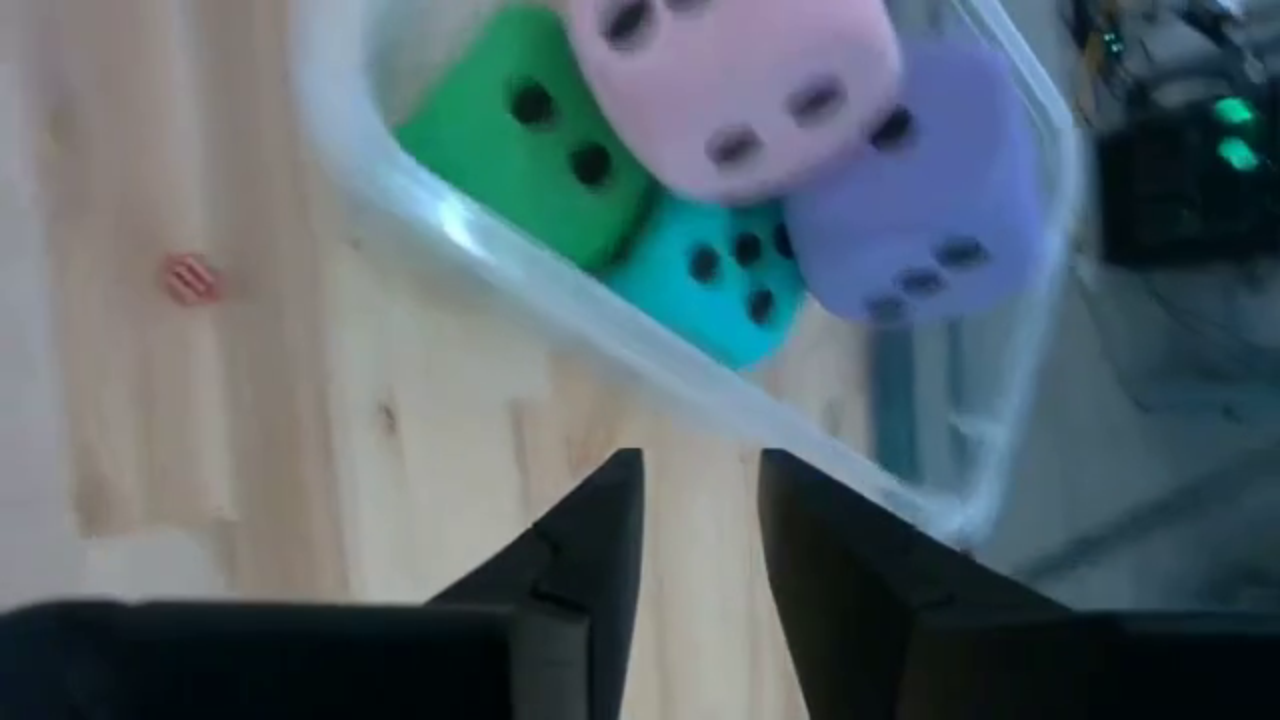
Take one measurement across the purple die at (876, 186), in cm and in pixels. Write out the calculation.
True size ≈ 8.0 cm
Endpoints: (787, 197), (1037, 167)
Size in pixels = √((1037 - 787)² + (197 - 167)²) = 252 px
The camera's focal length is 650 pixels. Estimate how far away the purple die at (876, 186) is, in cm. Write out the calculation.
Distance = focal length · true size / size in pixels = 650 · 8.0 / 252 = 20.6 cm
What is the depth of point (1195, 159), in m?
2.206
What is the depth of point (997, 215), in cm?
21.0
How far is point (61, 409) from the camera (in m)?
0.214
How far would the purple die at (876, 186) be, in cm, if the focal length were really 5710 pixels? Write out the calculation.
Distance = focal length · true size / size in pixels = 5710 · 8.0 / 252 = 181.3 cm
